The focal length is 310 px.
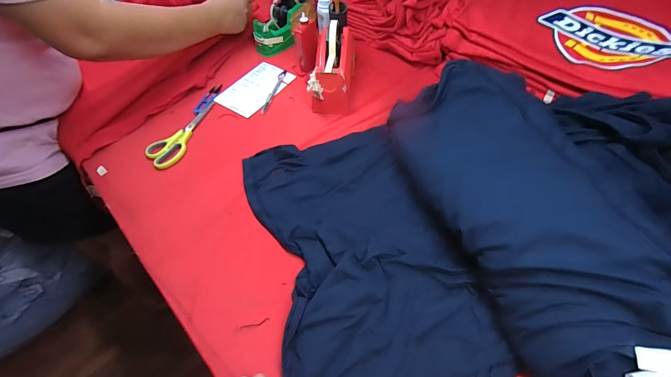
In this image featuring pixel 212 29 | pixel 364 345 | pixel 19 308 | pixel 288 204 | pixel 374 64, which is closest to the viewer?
pixel 364 345

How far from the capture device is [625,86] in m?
0.49

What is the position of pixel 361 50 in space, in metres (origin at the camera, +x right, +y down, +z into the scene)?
(0.067, -0.351, 0.775)

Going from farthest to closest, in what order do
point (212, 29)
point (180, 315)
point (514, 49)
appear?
1. point (212, 29)
2. point (514, 49)
3. point (180, 315)

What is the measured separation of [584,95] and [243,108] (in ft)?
2.04

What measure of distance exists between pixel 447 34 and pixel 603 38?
267 millimetres

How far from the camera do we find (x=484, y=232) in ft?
1.19

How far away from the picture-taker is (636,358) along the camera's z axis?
11.76 inches

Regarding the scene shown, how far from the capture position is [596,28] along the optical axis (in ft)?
1.82

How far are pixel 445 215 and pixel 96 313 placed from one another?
1.43 m

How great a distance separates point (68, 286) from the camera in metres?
1.13

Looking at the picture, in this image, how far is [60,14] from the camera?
0.44 metres

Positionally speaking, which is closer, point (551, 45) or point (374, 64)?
point (551, 45)

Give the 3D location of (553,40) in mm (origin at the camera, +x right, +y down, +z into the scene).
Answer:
(398, -270, 557)

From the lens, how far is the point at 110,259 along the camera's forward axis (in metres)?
1.00

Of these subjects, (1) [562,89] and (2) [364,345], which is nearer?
(2) [364,345]

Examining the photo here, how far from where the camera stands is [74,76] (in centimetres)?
64.7

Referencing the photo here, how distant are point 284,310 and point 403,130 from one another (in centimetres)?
32.6

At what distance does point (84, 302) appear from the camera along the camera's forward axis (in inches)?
47.11

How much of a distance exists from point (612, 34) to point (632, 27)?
3.3cm

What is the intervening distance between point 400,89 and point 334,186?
0.30 m

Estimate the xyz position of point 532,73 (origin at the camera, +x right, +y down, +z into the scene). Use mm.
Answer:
(367, -214, 569)
